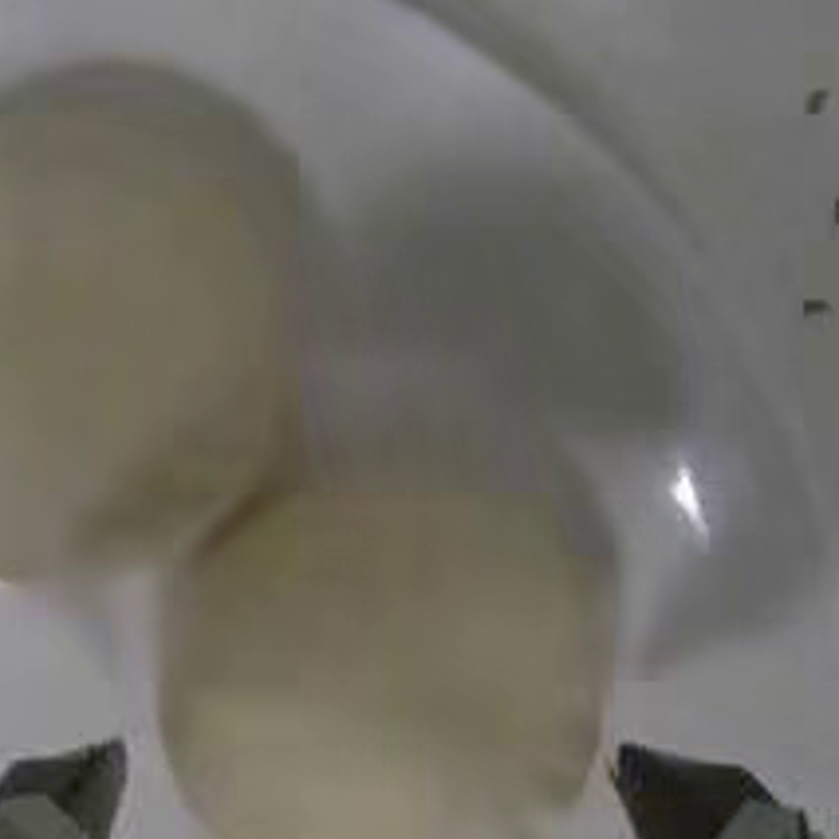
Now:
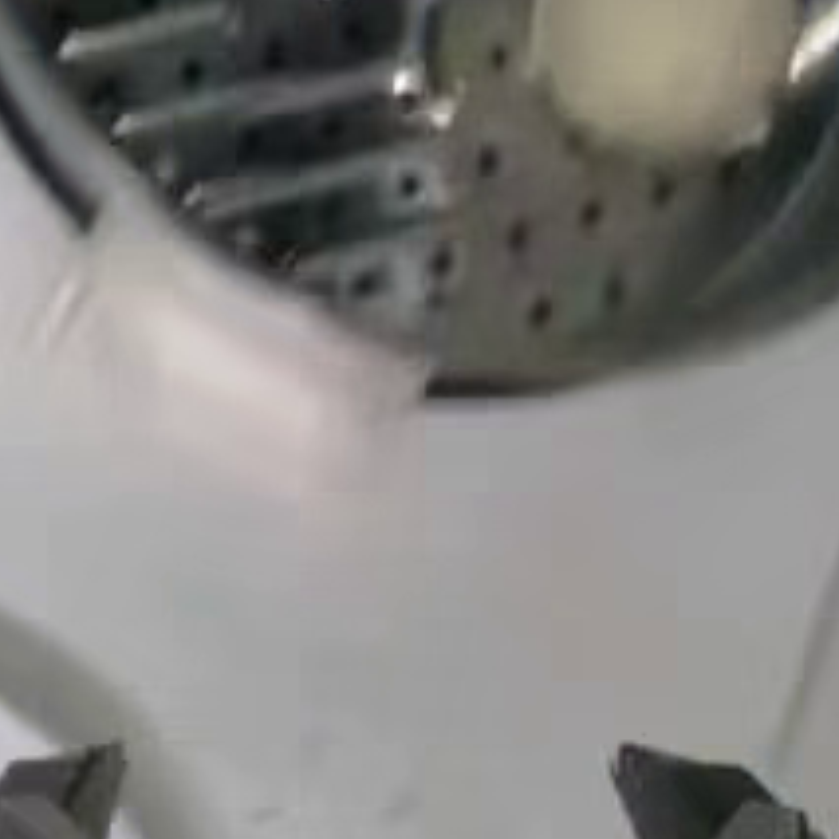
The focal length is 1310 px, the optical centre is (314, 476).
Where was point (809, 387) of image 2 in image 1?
out of view
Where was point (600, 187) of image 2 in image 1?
out of view
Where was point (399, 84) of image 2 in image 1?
out of view
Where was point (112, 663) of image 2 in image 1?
out of view
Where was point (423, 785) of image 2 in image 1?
out of view
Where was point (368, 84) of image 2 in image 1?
out of view
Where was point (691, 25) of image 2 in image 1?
out of view
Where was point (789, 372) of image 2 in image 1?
out of view
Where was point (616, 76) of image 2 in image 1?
out of view
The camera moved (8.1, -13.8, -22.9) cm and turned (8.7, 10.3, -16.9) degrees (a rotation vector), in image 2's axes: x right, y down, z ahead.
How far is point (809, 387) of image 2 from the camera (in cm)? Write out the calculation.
Match in image 1: out of view, so can't triangulate
Estimated depth ≈ 56.7 cm
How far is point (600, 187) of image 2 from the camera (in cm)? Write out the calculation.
Match in image 1: out of view, so can't triangulate
Estimated depth ≈ 38.2 cm
